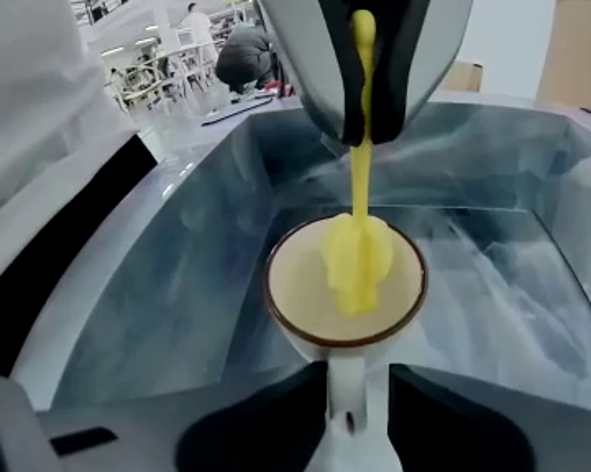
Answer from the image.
is the surface at [524, 287] further away than 10 cm from cam
=> Yes
What's the depth to the yellow brush located at [361, 148], in cm? Just the number.
=> 8.7
Is the surface at [552, 53] nearer to the point the photo was taken from than the surface at [306, 248]?
=> No
Where along the depth axis is the surface at [256, 330], counting from the camera, in cm? Just the number.
=> 20.6
